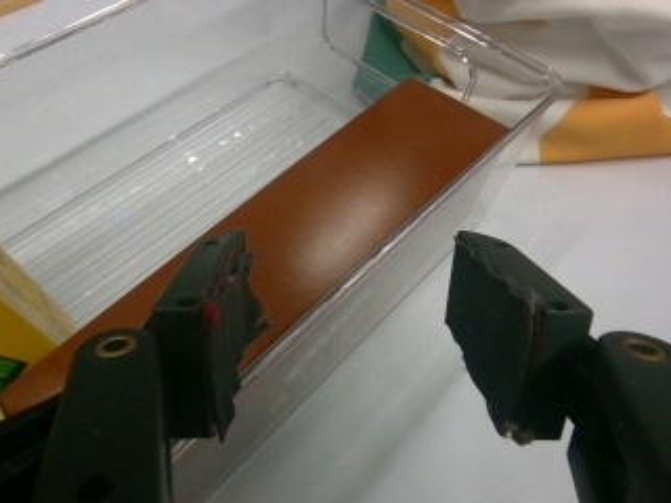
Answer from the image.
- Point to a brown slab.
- (357, 210)
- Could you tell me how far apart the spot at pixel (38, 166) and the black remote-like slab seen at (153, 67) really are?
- I can't find the black remote-like slab in this picture.
